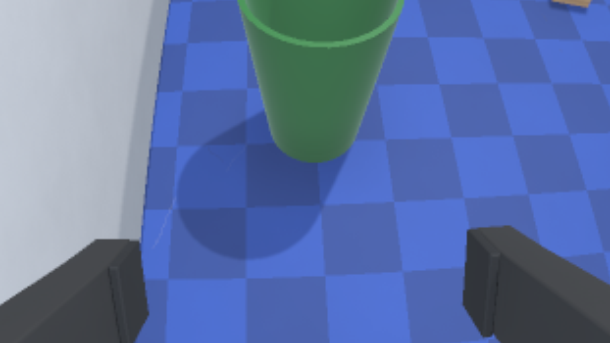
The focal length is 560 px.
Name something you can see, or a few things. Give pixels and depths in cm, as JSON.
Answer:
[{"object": "cup", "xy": [318, 8], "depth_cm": 29.8}]

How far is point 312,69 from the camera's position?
0.24m

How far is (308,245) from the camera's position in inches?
11.97

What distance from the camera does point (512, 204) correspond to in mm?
317

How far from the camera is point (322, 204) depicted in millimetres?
316

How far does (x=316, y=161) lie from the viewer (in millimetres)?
328

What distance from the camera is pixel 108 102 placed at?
19.93 inches

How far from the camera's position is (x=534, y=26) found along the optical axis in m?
0.39

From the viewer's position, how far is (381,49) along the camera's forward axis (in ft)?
0.81

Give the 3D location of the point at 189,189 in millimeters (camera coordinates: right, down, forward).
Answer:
(-67, 10, 320)
